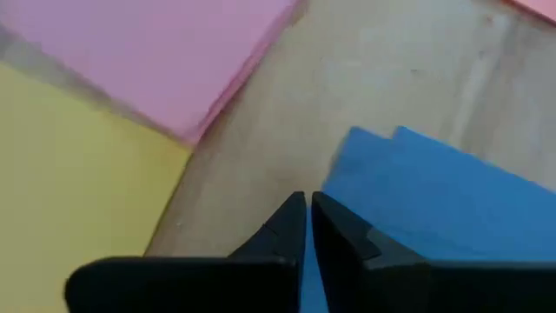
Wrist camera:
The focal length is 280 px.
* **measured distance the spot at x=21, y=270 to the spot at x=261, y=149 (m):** 0.116
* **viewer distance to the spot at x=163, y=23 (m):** 0.128
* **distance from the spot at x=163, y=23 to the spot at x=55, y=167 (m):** 0.081
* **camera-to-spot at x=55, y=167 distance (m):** 0.124
